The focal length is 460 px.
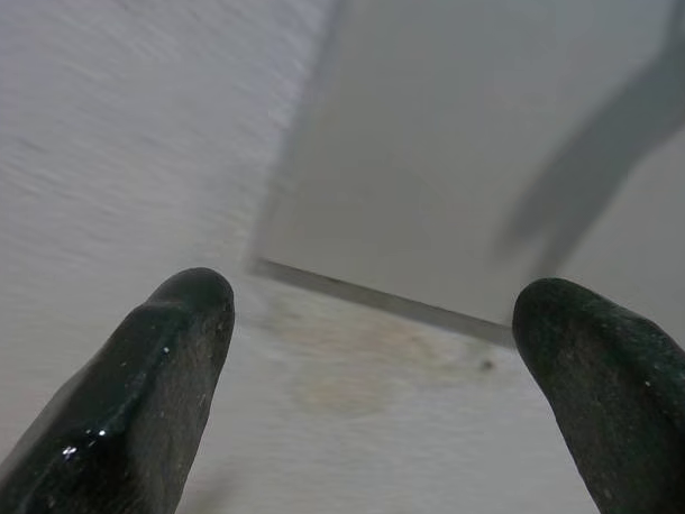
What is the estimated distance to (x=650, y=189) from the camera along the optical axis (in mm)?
156

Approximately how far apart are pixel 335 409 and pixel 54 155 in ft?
0.458

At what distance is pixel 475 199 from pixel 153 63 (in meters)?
0.111

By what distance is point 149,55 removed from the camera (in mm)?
137

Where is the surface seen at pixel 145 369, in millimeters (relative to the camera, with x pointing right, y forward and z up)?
(-27, 63, -16)

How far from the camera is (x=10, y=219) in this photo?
0.155 meters

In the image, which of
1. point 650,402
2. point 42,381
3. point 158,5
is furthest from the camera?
point 42,381

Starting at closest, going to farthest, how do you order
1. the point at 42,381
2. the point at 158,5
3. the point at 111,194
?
1. the point at 158,5
2. the point at 111,194
3. the point at 42,381

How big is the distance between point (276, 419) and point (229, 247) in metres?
0.079

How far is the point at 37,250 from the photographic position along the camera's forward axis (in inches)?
6.30

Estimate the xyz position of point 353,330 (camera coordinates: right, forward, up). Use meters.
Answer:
(0.004, 0.178, -0.029)

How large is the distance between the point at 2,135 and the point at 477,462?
0.736 ft

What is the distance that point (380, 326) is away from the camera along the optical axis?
0.177 meters

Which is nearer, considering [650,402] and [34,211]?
[650,402]

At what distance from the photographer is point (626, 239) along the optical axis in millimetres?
164

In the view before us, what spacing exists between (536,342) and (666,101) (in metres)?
0.107

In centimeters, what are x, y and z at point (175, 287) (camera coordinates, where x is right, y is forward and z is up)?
(-3.1, 8.6, -0.6)

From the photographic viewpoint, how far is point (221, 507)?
21.2 centimetres

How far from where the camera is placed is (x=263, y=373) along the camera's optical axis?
184 millimetres

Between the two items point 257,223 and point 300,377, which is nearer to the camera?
point 257,223

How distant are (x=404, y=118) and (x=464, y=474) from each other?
16.3 centimetres

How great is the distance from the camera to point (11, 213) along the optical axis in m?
0.154
